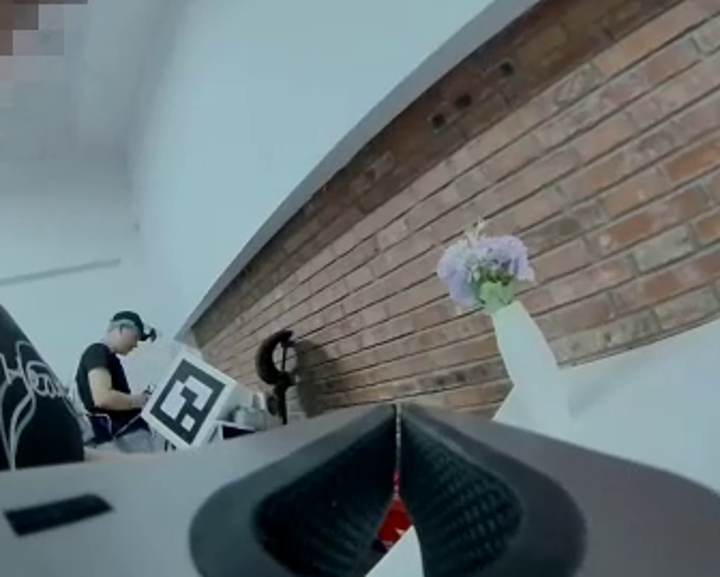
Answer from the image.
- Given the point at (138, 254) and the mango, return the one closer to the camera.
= no mango in this image
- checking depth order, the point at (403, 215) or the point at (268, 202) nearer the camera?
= point at (403, 215)
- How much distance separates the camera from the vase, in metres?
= 0.44
